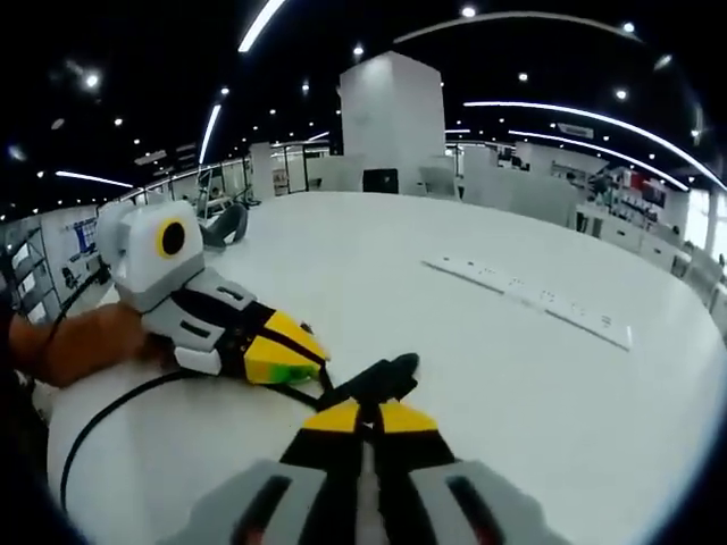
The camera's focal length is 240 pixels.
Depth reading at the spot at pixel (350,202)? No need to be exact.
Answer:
About 904 mm from the camera.
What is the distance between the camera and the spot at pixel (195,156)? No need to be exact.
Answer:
4281 mm or so.
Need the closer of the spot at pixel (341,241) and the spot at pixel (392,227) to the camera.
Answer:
Pretty sure it's the spot at pixel (341,241).
